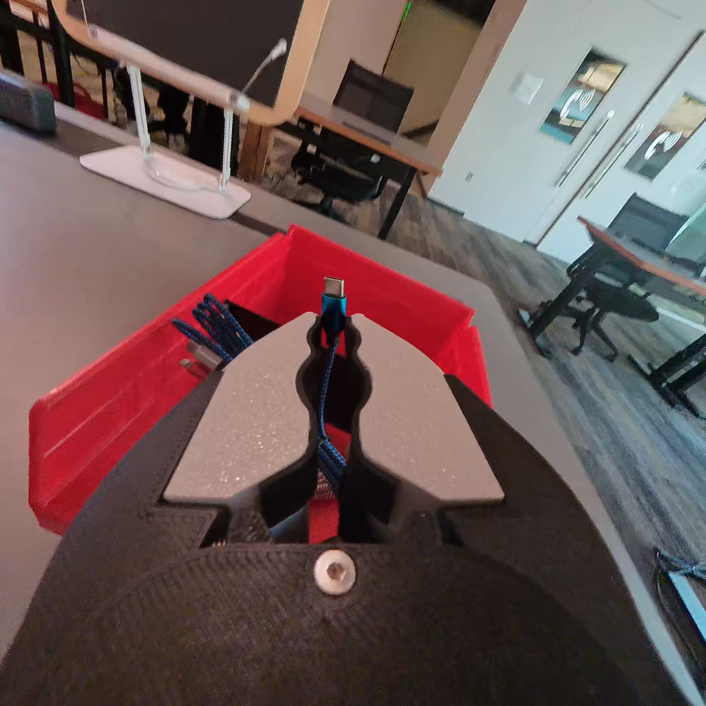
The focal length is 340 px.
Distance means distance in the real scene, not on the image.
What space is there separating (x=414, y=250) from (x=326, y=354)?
9.672 feet

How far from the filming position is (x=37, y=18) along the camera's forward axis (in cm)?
152.8

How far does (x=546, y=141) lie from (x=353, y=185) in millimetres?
3425

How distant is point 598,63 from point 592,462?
4226 mm

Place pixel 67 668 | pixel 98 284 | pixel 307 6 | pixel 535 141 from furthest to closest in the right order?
pixel 535 141, pixel 307 6, pixel 98 284, pixel 67 668

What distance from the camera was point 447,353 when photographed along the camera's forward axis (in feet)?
1.172

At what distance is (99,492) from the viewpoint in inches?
2.49

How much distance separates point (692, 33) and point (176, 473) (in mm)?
5618

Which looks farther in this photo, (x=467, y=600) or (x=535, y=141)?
(x=535, y=141)

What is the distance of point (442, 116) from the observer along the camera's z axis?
4918 millimetres

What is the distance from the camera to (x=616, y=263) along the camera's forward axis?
2144mm

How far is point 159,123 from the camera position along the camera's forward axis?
2206 millimetres

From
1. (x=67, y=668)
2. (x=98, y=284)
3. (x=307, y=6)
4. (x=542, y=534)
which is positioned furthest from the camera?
(x=307, y=6)

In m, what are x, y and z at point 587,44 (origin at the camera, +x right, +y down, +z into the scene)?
(2.371, -3.158, 3.448)

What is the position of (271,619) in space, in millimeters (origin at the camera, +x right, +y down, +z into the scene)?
(-11, 35, 46)

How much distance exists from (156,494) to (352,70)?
103.93 inches

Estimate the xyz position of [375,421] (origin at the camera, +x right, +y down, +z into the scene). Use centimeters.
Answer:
(0.5, 1.6, 8.1)

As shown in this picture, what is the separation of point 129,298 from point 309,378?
0.309 meters

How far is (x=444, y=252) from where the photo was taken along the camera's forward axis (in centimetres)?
318.6

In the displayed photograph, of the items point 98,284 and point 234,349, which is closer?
point 234,349

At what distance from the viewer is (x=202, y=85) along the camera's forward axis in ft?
1.382

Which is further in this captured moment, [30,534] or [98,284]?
[98,284]

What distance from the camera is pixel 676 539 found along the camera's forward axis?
1.519 metres
